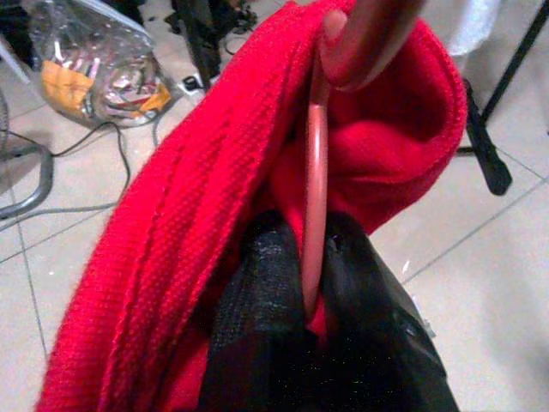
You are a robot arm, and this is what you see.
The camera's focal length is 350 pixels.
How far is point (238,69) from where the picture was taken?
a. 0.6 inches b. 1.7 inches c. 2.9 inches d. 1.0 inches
c. 2.9 inches
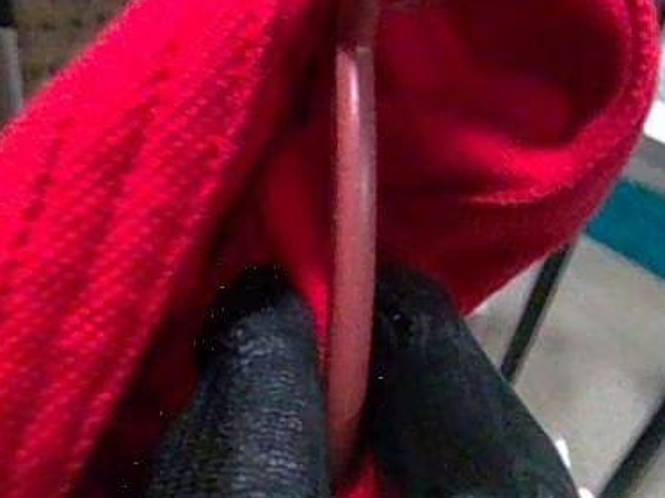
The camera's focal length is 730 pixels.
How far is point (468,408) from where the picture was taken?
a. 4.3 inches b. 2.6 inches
b. 2.6 inches
